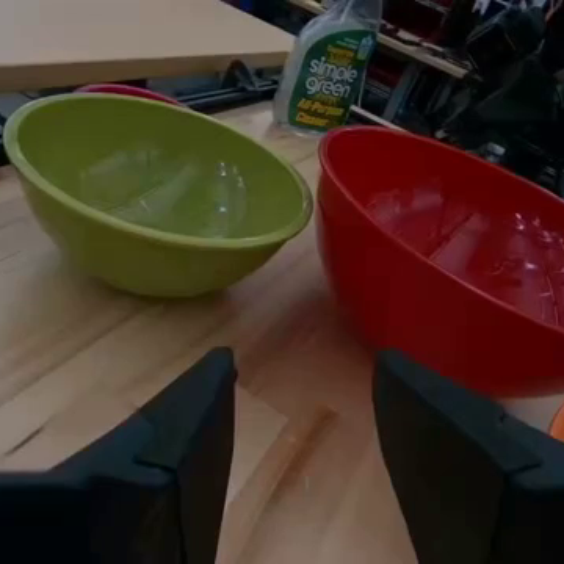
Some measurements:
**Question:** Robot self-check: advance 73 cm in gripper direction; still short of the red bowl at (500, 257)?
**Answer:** no

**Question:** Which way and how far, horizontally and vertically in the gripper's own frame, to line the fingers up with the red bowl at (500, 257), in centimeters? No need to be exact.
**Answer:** 18 cm to the right and 7 cm down

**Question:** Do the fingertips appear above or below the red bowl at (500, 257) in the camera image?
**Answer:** below

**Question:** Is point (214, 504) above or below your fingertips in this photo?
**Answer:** below

